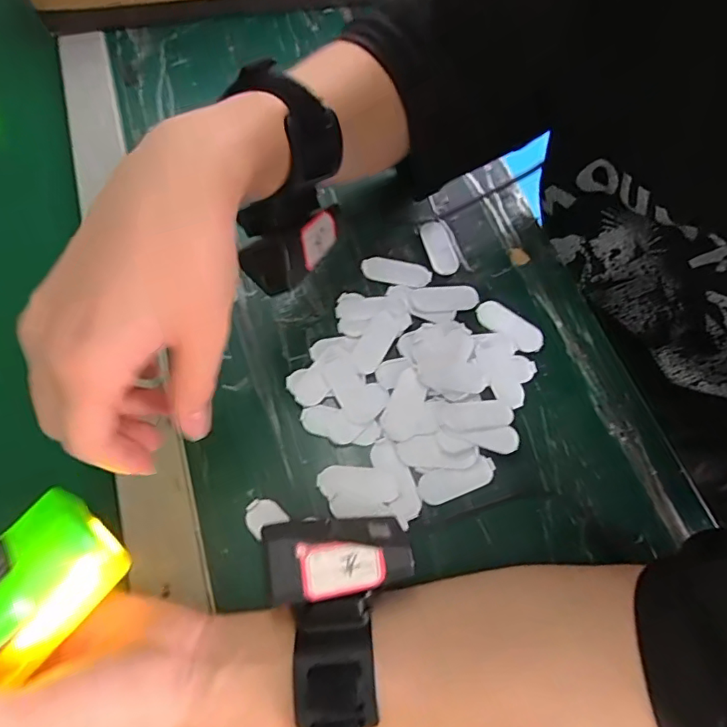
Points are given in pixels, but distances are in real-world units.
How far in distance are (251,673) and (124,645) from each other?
2.21 inches

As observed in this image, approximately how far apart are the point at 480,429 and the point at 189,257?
205mm

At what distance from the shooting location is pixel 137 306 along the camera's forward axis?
186mm

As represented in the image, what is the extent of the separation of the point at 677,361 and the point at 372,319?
22.1 centimetres

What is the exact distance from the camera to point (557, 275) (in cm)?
38.6

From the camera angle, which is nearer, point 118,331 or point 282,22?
point 118,331

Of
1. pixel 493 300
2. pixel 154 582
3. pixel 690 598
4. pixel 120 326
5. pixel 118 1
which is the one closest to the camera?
pixel 120 326

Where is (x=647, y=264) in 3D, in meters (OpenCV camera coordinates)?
(0.213, -0.075, 0.382)

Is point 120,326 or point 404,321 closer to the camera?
point 120,326

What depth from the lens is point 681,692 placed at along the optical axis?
211 millimetres

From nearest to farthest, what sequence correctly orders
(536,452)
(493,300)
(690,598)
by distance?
1. (690,598)
2. (536,452)
3. (493,300)

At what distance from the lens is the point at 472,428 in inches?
12.59

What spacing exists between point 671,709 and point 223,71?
1.809 ft

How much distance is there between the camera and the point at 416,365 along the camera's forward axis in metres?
0.33

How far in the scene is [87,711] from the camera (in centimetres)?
18.9

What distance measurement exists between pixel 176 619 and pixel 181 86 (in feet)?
1.43

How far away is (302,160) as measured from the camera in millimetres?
243

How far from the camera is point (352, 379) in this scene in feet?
1.09

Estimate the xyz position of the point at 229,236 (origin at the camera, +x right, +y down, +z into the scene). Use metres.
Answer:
(-0.053, -0.050, 0.201)

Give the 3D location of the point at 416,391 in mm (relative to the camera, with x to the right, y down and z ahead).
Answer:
(35, 19, 331)

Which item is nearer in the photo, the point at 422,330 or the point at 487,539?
the point at 487,539

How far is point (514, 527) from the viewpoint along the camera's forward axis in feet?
1.01

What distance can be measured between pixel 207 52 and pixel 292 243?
1.059 feet
